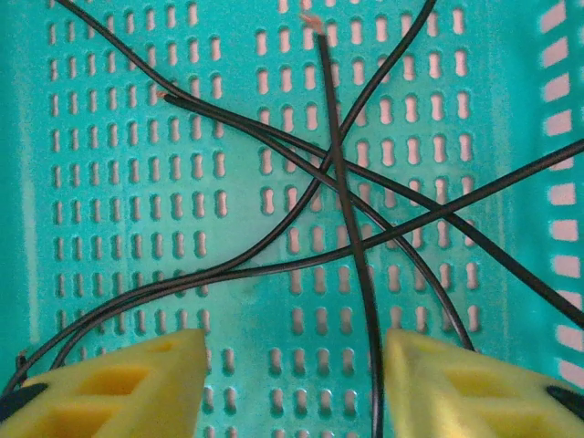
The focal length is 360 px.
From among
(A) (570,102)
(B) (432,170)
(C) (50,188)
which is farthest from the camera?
(C) (50,188)

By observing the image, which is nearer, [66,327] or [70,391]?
[70,391]

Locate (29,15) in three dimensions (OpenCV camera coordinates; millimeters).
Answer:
(-106, -83, 145)

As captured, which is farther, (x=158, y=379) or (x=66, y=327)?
(x=66, y=327)

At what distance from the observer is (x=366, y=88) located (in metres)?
0.121

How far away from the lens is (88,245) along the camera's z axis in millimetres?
145

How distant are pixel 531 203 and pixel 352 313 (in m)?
0.070

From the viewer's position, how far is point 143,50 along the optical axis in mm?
141

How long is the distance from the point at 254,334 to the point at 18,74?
14.2cm

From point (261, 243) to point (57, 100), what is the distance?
0.104 metres

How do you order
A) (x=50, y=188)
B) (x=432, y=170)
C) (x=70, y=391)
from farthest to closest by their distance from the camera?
(x=50, y=188) > (x=432, y=170) > (x=70, y=391)

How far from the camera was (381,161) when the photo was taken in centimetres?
12.8

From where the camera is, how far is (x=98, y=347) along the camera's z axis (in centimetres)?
14.4

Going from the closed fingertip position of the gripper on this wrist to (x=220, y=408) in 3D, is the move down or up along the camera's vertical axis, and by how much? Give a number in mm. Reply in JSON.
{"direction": "down", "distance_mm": 39}

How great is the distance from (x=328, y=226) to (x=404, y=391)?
0.212 feet

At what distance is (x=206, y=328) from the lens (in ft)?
0.453

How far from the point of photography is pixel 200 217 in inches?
5.45

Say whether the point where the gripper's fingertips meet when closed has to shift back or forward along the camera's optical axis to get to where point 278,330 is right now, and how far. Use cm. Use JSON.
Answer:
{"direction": "forward", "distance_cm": 4.0}

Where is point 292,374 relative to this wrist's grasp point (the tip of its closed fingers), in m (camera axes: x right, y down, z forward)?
(-0.001, 0.024, 0.039)

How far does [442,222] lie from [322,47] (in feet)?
0.249

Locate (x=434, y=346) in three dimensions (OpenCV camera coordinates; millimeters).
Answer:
(33, 29, 81)

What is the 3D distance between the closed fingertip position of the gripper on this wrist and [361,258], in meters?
0.039

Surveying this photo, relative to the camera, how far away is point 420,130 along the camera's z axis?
12.6cm

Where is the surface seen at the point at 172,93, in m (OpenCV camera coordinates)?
(-0.045, -0.048, 0.136)

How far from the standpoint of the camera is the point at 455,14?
0.124 meters

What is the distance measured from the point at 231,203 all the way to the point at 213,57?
0.056 m

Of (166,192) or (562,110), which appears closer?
(562,110)
